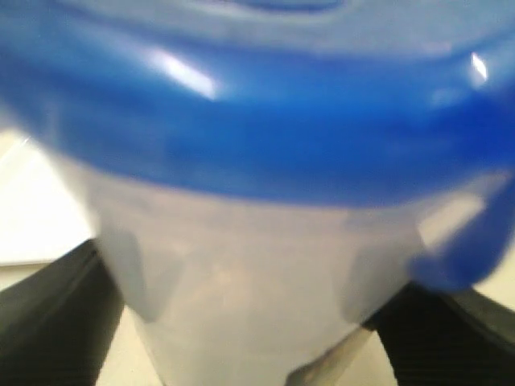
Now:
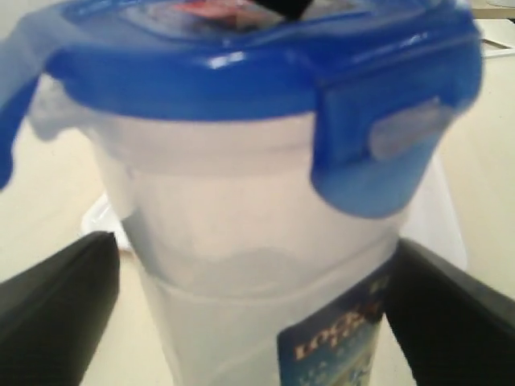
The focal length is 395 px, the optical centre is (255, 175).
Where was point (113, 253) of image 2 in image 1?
on the gripper
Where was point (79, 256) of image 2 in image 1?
on the gripper
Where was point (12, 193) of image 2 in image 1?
out of view
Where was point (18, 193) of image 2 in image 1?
out of view
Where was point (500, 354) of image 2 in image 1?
on the gripper
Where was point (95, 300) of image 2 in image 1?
on the gripper
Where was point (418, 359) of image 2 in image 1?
on the gripper
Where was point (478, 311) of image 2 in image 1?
on the gripper
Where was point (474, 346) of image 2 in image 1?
on the gripper
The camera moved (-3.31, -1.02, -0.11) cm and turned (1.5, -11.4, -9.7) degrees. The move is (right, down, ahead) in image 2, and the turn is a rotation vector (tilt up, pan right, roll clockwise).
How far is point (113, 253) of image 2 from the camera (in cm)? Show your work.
Match in image 1: it moves with the camera, so can't triangulate
Depth ≈ 11.4 cm
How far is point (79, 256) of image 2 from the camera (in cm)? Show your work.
Match in image 1: it moves with the camera, so can't triangulate
Depth ≈ 9.5 cm
